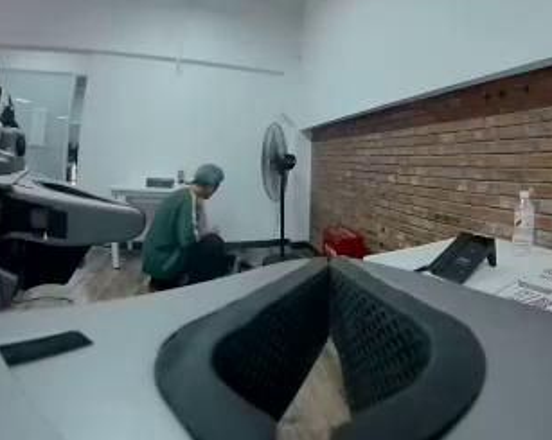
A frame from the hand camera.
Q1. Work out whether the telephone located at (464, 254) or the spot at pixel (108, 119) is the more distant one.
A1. The spot at pixel (108, 119).

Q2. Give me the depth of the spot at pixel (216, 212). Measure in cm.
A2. 319 centimetres.

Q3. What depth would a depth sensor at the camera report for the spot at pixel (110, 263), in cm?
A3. 280 centimetres.

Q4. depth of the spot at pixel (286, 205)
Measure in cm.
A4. 332 centimetres.

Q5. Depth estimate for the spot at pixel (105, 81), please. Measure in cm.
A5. 262 centimetres.

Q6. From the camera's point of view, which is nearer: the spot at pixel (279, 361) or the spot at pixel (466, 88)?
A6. The spot at pixel (279, 361).

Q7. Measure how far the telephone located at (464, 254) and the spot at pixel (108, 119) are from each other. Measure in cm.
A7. 335 centimetres.

